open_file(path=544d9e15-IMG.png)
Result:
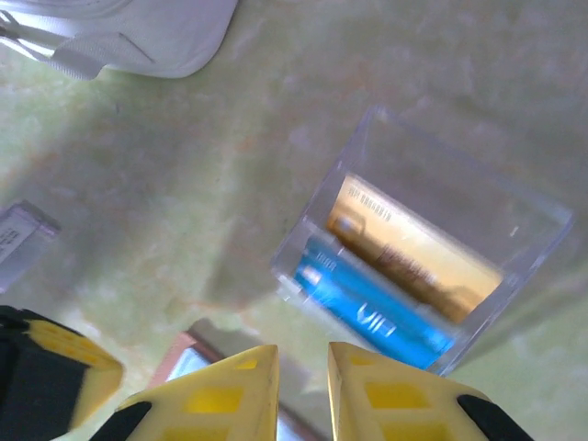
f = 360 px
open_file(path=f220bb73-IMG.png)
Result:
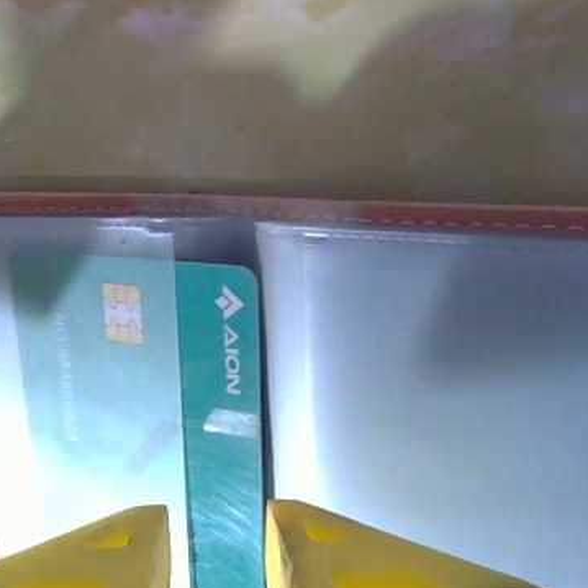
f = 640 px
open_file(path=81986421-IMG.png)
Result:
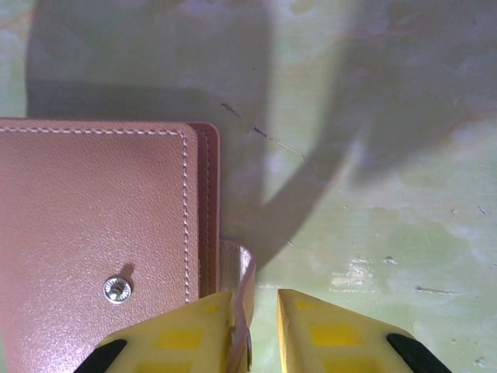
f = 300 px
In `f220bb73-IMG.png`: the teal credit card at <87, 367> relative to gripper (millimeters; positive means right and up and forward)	-25, +5, +37
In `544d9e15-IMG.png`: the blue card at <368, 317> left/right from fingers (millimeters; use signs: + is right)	+37
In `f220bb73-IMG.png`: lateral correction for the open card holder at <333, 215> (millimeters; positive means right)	+18
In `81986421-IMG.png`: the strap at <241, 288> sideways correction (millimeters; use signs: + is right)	-5
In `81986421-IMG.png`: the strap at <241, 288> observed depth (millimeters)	103
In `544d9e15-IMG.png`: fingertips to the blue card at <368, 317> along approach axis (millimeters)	86
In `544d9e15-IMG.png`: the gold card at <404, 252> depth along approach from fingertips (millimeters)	87
